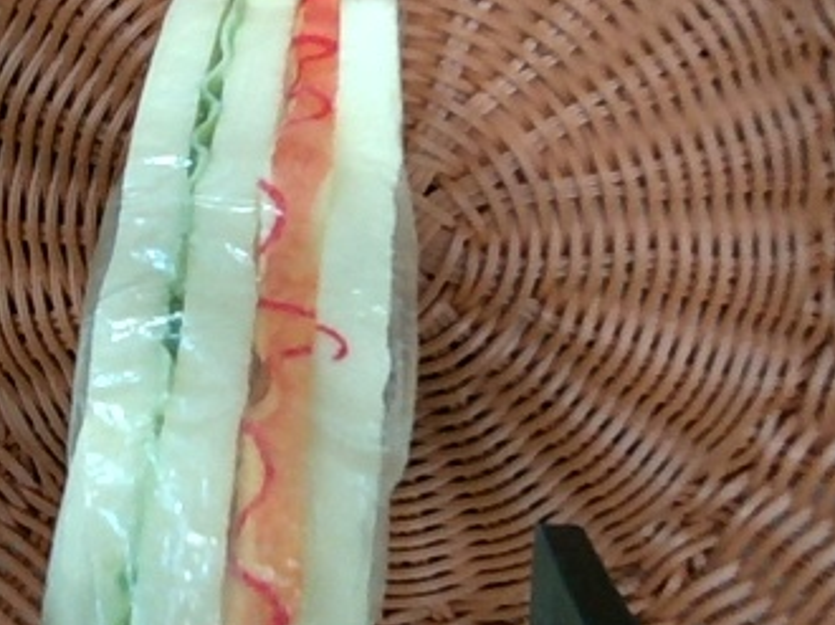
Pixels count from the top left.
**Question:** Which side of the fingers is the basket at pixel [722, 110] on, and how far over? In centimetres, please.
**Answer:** Around 10.3 centimetres right.

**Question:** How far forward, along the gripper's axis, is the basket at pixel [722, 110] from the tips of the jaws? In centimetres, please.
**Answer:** 7.0 centimetres.

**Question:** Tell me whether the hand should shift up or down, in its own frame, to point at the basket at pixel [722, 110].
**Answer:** The gripper should go up.

